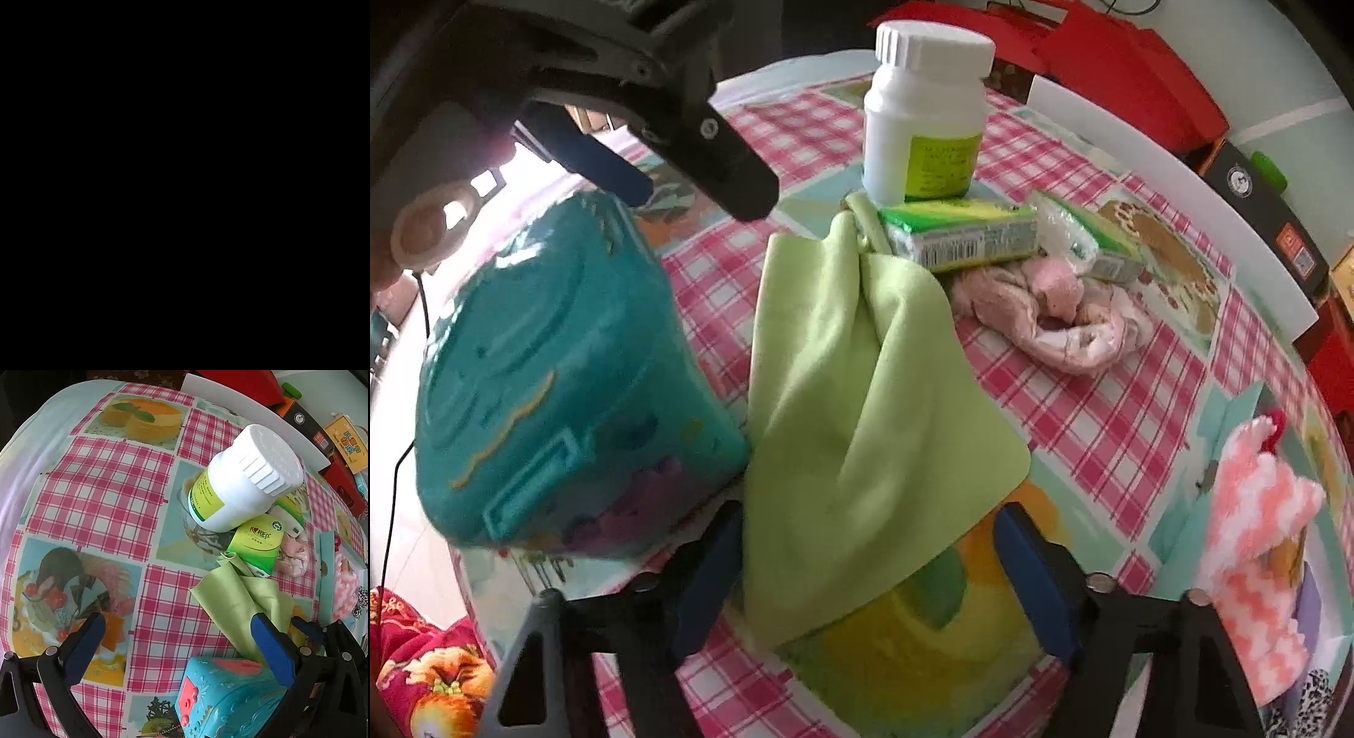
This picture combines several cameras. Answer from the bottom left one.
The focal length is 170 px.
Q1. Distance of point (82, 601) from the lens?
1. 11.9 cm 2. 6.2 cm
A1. 1

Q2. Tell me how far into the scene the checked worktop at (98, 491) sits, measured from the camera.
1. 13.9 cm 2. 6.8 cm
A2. 1

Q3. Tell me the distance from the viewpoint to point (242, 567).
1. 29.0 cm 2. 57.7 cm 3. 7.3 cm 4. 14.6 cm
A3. 4

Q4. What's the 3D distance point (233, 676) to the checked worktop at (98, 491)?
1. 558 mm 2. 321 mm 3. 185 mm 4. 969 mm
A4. 3

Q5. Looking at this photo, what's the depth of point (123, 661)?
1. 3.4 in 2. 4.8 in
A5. 2

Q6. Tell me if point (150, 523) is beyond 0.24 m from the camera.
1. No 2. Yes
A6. 1

